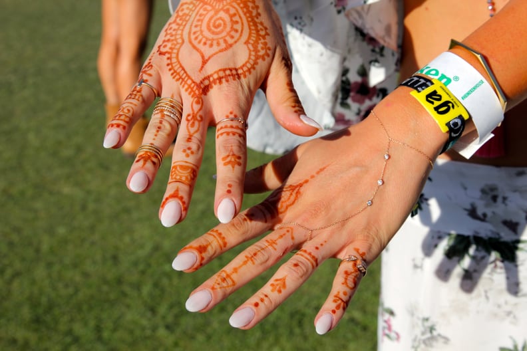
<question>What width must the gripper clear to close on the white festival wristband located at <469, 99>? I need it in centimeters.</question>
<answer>2.1 cm</answer>
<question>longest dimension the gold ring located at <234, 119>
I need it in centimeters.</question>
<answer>1.8 cm</answer>
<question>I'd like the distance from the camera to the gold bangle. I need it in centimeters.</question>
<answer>50.1 cm</answer>
